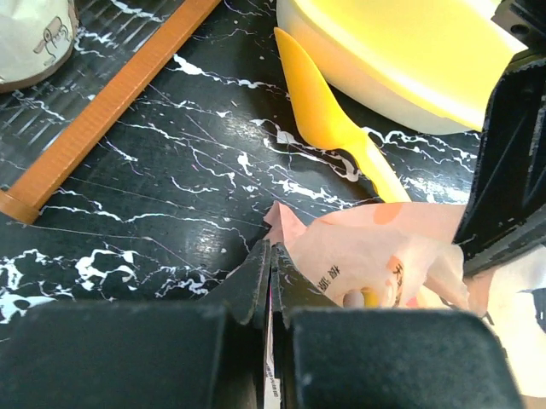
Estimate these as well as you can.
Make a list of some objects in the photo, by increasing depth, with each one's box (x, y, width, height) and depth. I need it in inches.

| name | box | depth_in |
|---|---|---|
| brown wooden tray | [0, 0, 220, 224] | 8.5 |
| yellow bowl | [277, 0, 248, 135] | 10.2 |

